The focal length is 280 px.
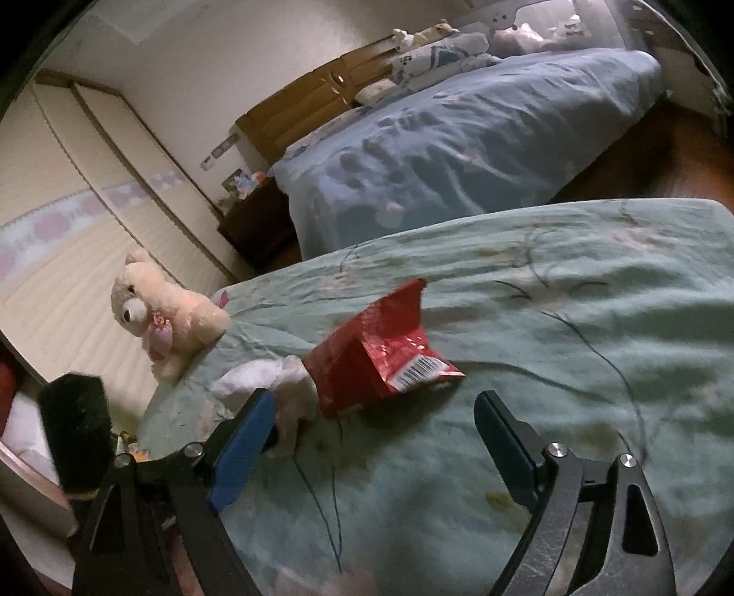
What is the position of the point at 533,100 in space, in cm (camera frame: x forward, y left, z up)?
(31.7, -27.8, 36.8)

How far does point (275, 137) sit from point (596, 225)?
220.0 centimetres

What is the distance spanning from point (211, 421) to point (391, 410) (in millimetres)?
202

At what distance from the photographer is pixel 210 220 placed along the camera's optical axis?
5.555 ft

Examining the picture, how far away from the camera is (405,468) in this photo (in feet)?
0.396

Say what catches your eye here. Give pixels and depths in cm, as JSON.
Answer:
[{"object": "tissue", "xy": [271, 380], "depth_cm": 15.8}, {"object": "red wrapper", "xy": [380, 353], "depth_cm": 13.3}, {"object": "cream teddy bear", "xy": [155, 312], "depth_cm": 31.3}]

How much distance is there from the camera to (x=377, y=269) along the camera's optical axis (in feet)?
0.782

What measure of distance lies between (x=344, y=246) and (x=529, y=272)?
23.9 centimetres

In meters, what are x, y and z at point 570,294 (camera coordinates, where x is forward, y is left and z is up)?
(0.125, -0.108, 0.011)

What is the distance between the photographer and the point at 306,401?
162 millimetres

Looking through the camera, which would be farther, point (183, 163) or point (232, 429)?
point (183, 163)

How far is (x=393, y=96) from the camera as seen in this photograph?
141.3 centimetres

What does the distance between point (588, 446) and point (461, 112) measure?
1.470 ft

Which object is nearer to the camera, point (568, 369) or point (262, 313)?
point (568, 369)

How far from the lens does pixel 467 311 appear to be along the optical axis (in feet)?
0.525

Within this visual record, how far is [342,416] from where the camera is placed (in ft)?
0.528

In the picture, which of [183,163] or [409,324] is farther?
[183,163]

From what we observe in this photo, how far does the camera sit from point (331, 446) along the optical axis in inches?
5.96
